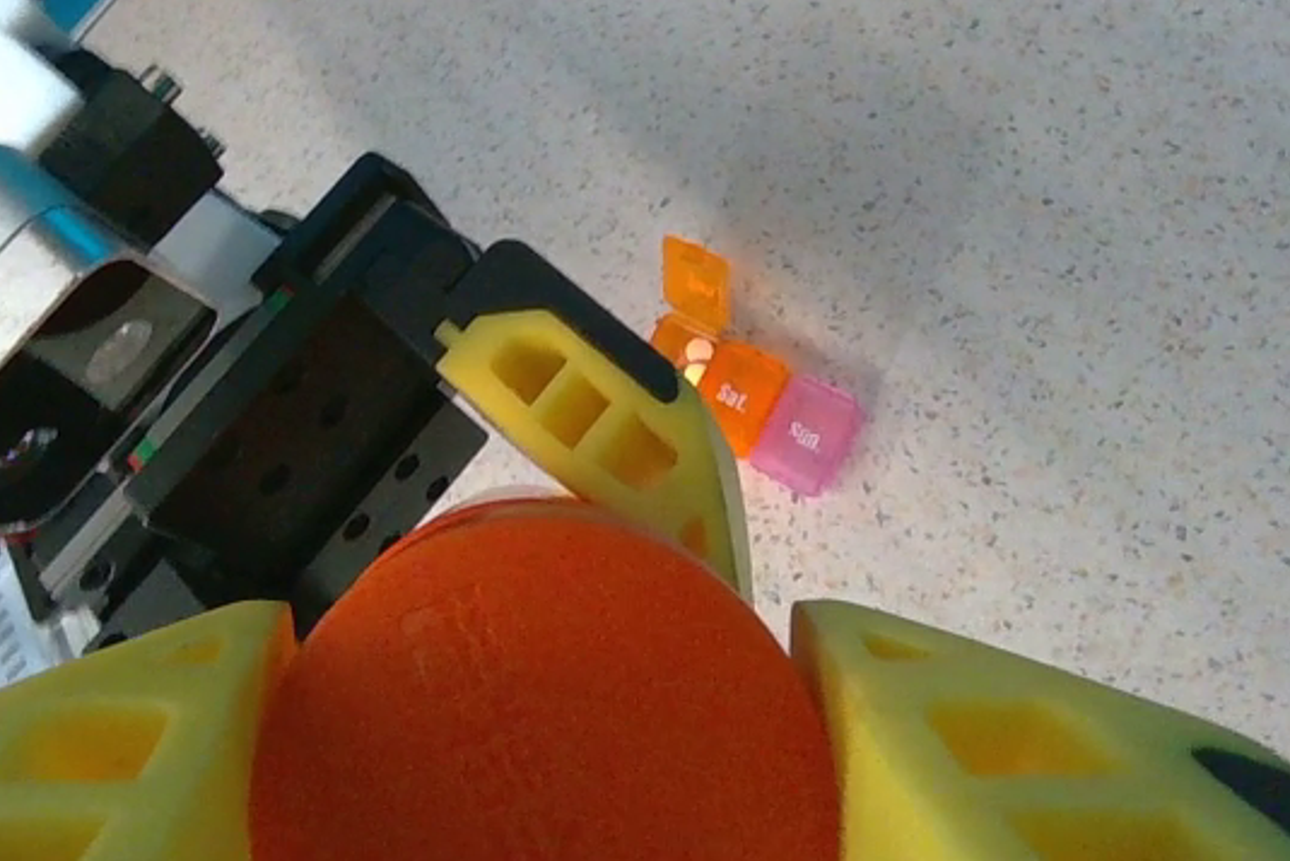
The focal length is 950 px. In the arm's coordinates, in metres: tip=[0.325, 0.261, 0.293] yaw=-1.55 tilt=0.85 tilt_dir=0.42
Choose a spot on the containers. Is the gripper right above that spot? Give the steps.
Containers: pixel (746, 387)
Spot straight below the gripper: (545, 652)
Gap right in the image ≈ -0.031 m, after correcting for the viewing angle (in raw pixels, the point is right of the landing spot)
Gap up in the image ≈ 0.081 m
Image right, in the arm's axes = (cos(yaw), sin(yaw)) = (cos(-1.55), sin(-1.55)) = (0.021, -1.000)
Image up, in the arm's axes = (-sin(yaw), cos(yaw)) = (1.000, 0.021)
Move = gap right × image right + gap up × image up = -0.031 × (0.021, -1.000) + 0.081 × (1.000, 0.021) = (0.080, 0.033) m
Goal = tip + move = (0.325, 0.261) + (0.080, 0.033) = (0.405, 0.294) m
Distance to move = √(0.080² + 0.033²) = 0.087 m
Lined up (within 0.02 m)? 0.087 ≥ 0.02, so no
